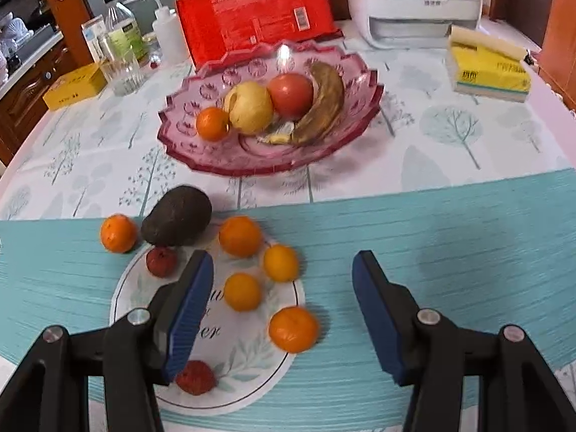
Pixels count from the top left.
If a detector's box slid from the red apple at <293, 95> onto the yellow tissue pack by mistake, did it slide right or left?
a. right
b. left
a
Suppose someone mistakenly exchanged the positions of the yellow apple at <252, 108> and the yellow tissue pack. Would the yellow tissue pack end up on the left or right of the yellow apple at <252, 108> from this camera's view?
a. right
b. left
b
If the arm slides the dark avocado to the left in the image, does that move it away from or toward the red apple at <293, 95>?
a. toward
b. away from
b
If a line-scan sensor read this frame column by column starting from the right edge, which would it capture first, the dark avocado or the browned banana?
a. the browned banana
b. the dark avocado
a
